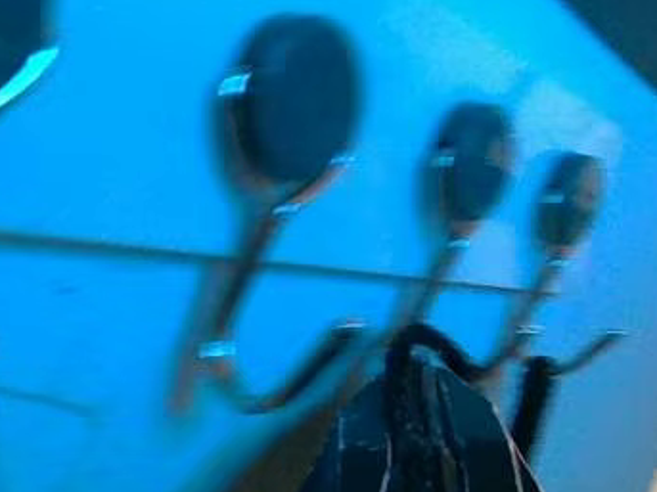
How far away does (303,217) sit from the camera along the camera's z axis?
0.099 metres

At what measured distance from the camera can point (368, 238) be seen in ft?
0.366

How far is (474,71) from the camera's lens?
12.4 cm

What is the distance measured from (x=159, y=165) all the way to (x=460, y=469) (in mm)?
45

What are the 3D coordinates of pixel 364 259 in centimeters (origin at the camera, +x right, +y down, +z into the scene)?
(0.5, 0.2, 11.2)

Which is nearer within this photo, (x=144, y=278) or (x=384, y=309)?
(x=144, y=278)

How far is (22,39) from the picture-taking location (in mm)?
64

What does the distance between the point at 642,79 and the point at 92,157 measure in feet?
0.501

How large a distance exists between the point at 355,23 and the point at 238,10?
0.020 meters

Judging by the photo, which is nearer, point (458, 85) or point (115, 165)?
point (115, 165)

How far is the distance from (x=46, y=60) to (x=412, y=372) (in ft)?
0.181

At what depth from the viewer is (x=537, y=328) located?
0.157m

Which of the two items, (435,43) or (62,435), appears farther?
(435,43)

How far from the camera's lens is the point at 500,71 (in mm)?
131

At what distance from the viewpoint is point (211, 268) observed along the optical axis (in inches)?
3.56

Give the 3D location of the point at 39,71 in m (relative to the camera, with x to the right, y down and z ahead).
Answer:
(-0.025, -0.015, 0.067)

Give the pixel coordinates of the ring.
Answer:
(426,353)

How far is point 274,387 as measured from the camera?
105 mm
